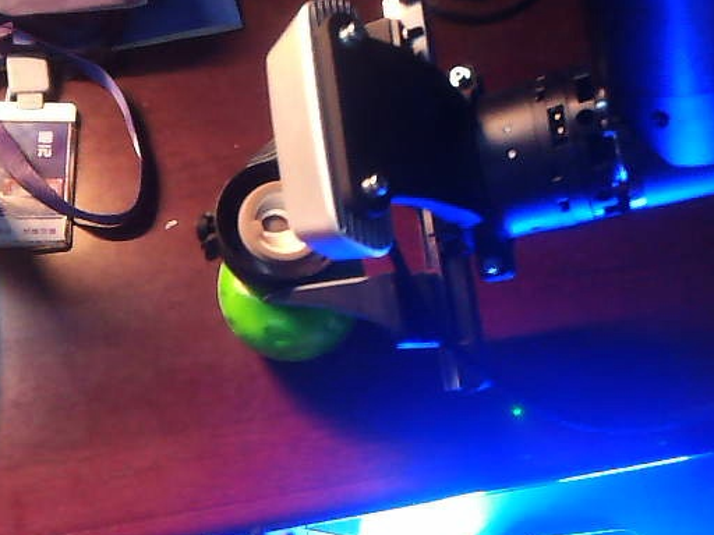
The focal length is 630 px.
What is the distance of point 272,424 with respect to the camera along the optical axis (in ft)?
1.186

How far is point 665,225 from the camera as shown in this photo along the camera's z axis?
0.443 meters

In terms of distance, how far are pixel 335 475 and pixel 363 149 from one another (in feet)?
0.754

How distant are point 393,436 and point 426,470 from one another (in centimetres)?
2.6

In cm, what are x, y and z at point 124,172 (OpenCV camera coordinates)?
(-15.3, -6.3, 41.5)

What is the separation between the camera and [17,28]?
42.9 centimetres

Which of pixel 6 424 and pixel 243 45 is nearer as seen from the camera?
pixel 6 424

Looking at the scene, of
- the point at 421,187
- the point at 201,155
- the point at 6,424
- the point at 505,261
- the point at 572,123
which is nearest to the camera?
the point at 421,187

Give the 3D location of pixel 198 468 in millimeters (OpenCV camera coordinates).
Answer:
(-88, 112, 347)

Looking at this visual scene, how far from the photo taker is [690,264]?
0.433 metres

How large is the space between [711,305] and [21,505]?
1.418ft

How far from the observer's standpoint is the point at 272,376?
14.65 inches

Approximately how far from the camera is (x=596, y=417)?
385mm

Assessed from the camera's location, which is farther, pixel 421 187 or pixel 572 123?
pixel 572 123

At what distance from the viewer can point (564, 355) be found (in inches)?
15.66

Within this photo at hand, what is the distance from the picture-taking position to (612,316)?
412 mm

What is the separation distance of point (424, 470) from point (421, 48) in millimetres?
228

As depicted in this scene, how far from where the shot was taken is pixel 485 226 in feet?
0.805

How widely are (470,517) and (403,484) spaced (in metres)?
0.781

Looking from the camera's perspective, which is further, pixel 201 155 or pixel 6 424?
pixel 201 155

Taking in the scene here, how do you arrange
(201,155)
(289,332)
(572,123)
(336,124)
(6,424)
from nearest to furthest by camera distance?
(336,124) < (572,123) < (289,332) < (6,424) < (201,155)

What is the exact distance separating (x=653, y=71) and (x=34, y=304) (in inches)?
13.53

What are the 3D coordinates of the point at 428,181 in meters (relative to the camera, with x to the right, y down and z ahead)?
(0.023, -0.028, 0.207)
